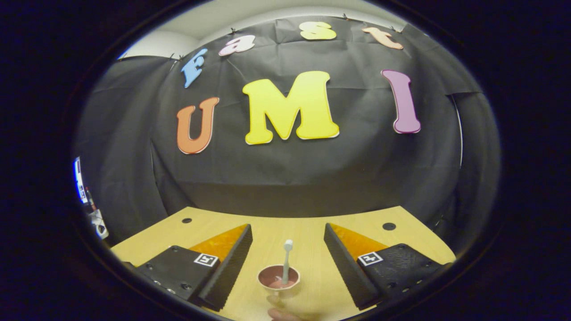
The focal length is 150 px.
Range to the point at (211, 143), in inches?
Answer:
22 in
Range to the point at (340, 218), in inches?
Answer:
19 in
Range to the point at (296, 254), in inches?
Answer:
13 in
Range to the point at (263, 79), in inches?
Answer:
19 in
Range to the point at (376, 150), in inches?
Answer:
17 in
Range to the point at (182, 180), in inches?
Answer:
23 in
